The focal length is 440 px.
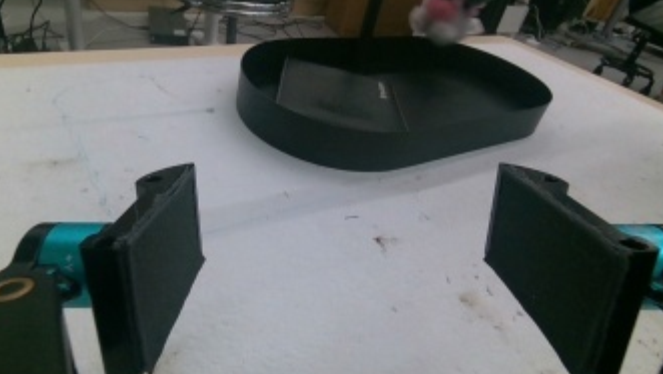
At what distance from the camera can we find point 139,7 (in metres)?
2.225

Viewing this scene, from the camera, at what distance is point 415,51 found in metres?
0.453

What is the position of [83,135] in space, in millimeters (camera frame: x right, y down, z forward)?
(-148, -31, 250)

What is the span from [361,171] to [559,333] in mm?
201

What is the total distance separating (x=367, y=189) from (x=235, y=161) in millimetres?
82

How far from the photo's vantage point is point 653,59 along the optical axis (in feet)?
10.596

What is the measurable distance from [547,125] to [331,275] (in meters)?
0.308

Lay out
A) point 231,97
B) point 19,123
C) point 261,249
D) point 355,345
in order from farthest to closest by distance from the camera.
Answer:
1. point 231,97
2. point 19,123
3. point 261,249
4. point 355,345

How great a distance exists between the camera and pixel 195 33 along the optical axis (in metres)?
2.058

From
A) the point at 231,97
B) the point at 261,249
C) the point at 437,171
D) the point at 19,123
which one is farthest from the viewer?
the point at 231,97

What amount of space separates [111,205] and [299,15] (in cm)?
290.3

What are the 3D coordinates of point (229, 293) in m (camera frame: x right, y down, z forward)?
(-0.044, 0.045, 0.183)

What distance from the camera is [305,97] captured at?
12.88 inches

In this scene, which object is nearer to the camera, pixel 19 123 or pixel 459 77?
pixel 19 123

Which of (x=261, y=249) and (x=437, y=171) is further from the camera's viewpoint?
(x=437, y=171)

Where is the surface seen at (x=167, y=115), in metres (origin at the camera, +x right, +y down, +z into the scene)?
(-0.111, -0.049, 0.288)

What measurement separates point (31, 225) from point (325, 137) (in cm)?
16.0

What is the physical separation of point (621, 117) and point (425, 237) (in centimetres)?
37.0

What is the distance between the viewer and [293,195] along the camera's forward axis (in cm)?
24.7

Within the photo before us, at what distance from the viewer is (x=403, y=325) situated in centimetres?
19.0

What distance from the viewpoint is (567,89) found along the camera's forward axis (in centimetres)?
52.5

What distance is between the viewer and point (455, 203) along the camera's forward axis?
0.276 meters
